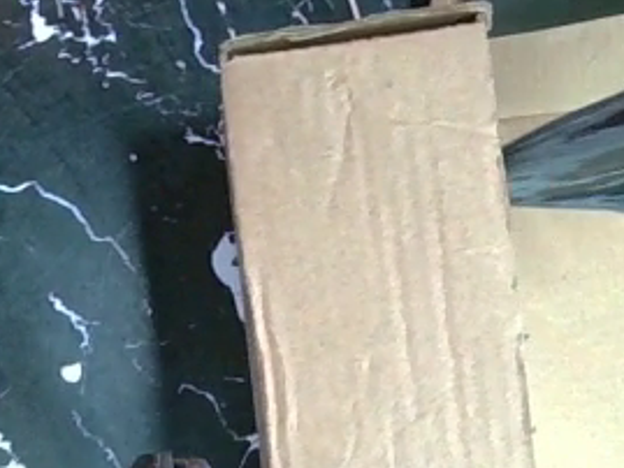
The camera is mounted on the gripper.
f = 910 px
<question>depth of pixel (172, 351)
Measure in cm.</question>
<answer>Approximately 26cm.</answer>
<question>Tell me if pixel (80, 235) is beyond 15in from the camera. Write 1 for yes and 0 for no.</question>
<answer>0</answer>
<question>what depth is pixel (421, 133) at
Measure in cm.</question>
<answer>Approximately 18cm.</answer>
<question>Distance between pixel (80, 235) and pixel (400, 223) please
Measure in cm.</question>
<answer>Approximately 11cm.</answer>
